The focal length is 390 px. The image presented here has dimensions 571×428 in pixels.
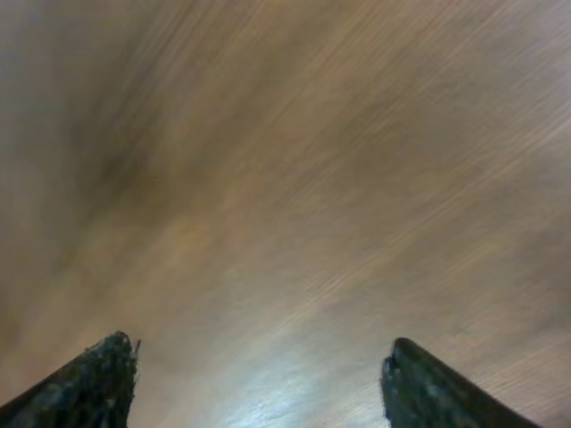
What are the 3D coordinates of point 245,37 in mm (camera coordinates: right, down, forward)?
(-24, -107, 233)

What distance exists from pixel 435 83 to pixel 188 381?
28.6 cm

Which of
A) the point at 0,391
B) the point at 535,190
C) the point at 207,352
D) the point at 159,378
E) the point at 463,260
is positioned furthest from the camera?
the point at 0,391

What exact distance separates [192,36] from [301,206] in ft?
0.427

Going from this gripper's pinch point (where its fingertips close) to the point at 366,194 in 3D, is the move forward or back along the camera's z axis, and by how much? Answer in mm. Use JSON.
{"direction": "forward", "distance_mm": 136}

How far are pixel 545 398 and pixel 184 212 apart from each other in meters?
0.249

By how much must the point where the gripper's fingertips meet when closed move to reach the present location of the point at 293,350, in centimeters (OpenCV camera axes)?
(1.1, 6.2, 18.0)

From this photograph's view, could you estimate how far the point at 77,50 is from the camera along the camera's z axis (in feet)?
0.915

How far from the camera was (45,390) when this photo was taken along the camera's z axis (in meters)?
0.062

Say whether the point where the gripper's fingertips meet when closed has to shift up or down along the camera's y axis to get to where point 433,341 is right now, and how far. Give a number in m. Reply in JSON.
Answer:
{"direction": "down", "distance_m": 0.043}

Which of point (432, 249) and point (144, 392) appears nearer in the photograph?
point (432, 249)

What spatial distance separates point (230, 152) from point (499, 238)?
16.6cm

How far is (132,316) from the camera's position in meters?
0.324

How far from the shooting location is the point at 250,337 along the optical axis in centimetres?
28.5

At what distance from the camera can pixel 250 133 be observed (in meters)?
0.247

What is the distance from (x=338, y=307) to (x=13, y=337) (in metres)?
0.365

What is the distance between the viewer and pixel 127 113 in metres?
0.276

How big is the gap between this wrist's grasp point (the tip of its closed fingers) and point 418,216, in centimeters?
15.6

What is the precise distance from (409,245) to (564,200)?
0.077 meters

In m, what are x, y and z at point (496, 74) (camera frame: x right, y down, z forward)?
(0.103, -0.069, 0.194)

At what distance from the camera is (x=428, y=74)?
204 mm

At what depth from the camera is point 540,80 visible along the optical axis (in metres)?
0.189

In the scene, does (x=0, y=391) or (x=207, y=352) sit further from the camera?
(x=0, y=391)

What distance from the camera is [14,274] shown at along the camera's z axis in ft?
1.217

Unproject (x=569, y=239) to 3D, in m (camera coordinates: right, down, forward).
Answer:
(0.143, 0.013, 0.202)

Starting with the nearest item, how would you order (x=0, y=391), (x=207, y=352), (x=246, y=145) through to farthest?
(x=246, y=145)
(x=207, y=352)
(x=0, y=391)
